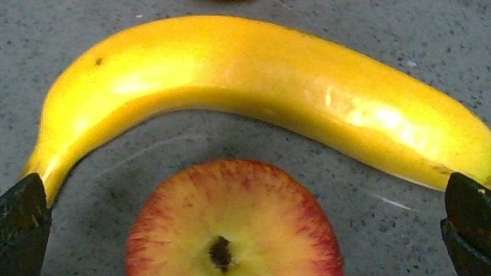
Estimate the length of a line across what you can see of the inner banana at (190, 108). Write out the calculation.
True span ≈ 16.2 cm
Opposite edges: (42, 112), (458, 102)
Span in the image = sqrt((458 - 42)^2 + (112 - 102)^2) = 416 px
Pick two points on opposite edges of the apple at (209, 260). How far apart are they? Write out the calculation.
True span ≈ 6.3 cm
Opposite edges: (126, 260), (341, 260)
Span in the image = 341 - 126 = 215 px
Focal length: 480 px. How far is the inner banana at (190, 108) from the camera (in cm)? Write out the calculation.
Distance = focal length * true span / span in the image = 480 * 16.2 / 416 = 18.7 cm
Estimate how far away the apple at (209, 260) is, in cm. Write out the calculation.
Distance = focal length * true span / span in the image = 480 * 6.3 / 215 = 14.1 cm
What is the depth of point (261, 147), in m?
0.209
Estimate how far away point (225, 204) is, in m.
0.143
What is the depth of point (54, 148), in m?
0.195
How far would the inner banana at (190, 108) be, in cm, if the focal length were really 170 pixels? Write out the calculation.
Distance = focal length * true span / span in the image = 170 * 16.2 / 416 = 6.6 cm
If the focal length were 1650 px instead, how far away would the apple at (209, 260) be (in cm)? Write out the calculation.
Distance = focal length * true span / span in the image = 1650 * 6.3 / 215 = 48.3 cm
